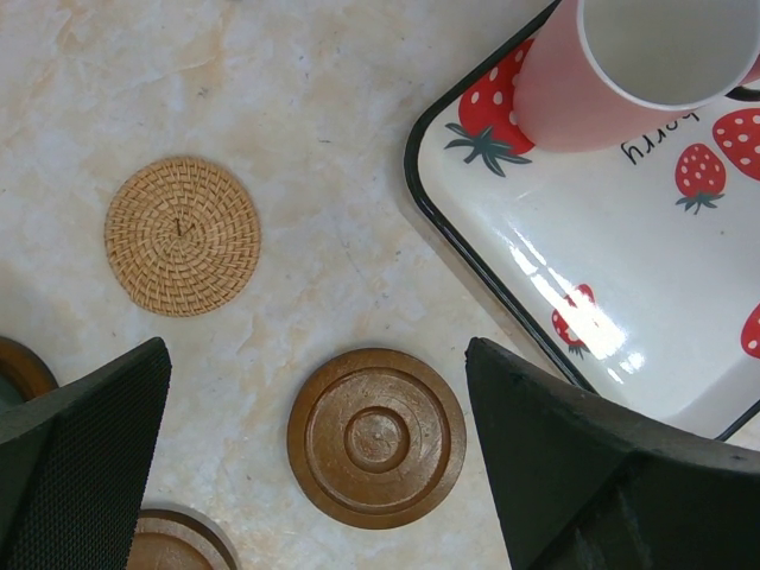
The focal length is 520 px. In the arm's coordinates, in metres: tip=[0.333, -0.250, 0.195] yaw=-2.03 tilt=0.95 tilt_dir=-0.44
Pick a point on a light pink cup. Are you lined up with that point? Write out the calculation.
Light pink cup: pixel (632, 59)
Spot straight below the gripper: (324, 338)
Gap right in the picture ~ 0.174 m
Gap up in the picture ~ 0.158 m
Picture right, in the arm's axes = (cos(yaw), sin(yaw)) = (cos(-2.03), sin(-2.03)) = (-0.443, -0.896)
Picture up, in the arm's axes = (-sin(yaw), cos(yaw)) = (0.896, -0.443)
Move = gap right * picture right + gap up * picture up = 0.174 * (-0.443, -0.896) + 0.158 * (0.896, -0.443) = (0.064, -0.226) m
Target = tip + move = (0.333, -0.250) + (0.064, -0.226) = (0.397, -0.476) m
Distance to move = sqrt(0.064**2 + (-0.226)**2) = 0.235 m
Lined up (within 0.02 m)? 0.235 >= 0.02, so no
